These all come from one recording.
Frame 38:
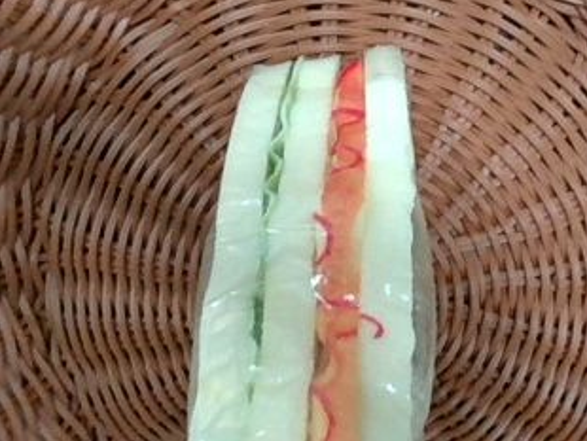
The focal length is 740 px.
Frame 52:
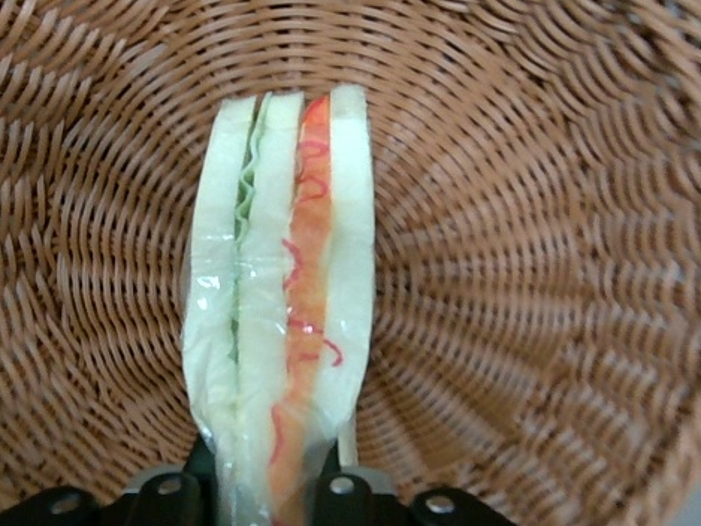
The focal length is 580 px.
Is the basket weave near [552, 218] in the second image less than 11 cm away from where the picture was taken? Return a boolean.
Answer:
False
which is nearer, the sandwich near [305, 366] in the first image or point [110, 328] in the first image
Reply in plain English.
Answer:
The sandwich near [305, 366] in the first image is closer to the camera.
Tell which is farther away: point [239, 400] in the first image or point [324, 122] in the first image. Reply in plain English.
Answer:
Point [324, 122] in the first image sits farther back.
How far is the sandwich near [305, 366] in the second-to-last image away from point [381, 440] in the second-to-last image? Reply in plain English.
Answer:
It comes to 2.2 cm.
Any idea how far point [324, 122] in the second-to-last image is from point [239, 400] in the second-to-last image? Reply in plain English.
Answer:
Roughly 7.2 cm.
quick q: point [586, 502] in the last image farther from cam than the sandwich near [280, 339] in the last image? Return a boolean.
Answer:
True
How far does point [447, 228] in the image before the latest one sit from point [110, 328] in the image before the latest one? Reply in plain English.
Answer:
roughly 12.0 cm
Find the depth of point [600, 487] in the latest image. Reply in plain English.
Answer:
The depth is 21.5 cm.
